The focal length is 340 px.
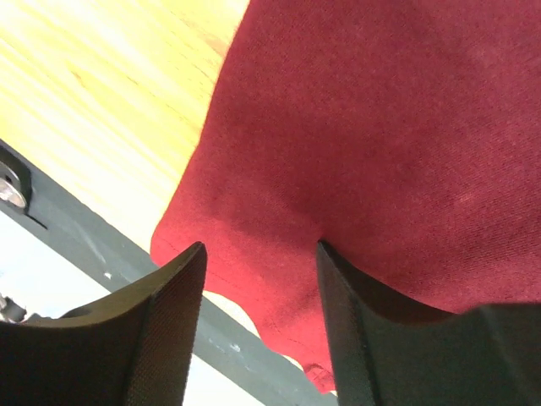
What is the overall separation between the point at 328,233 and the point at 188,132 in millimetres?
70

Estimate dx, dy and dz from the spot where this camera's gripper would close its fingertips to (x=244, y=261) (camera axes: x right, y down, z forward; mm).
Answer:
(-9, 10, 26)

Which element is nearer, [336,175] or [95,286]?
[336,175]

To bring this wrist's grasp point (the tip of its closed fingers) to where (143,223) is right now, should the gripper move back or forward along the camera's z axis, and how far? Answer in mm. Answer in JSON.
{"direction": "forward", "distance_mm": 53}

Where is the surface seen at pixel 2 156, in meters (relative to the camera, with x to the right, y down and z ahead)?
(-0.183, -0.033, 0.224)

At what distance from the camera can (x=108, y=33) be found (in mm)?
119

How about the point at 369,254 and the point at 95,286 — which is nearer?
the point at 369,254

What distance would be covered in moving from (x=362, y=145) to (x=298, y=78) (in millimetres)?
29

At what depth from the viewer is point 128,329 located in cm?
7.2

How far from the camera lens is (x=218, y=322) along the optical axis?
0.26 metres

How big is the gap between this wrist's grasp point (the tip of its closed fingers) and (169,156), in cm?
5.8

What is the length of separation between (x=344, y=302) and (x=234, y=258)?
9.1 centimetres

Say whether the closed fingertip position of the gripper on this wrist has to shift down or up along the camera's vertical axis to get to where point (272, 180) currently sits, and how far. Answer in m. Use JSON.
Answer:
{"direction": "up", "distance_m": 0.029}

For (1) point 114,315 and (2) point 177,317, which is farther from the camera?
(2) point 177,317

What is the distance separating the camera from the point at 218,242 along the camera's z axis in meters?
0.17

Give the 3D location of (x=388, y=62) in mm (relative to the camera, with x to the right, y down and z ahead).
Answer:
(30, -37, 86)

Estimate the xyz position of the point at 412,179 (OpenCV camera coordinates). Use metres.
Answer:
(0.045, -0.008, 0.106)

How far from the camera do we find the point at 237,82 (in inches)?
4.30

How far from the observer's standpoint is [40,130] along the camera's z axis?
0.18 meters

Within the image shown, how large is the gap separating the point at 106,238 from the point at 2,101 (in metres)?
0.11

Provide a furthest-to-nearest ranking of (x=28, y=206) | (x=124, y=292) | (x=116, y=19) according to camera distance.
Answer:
(x=28, y=206), (x=116, y=19), (x=124, y=292)

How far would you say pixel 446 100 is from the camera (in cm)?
8.6

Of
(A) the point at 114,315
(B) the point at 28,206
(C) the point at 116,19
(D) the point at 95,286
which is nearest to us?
(A) the point at 114,315

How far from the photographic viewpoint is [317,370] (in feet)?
0.78

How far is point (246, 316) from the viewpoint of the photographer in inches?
9.13

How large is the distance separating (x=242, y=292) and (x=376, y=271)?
0.09 m
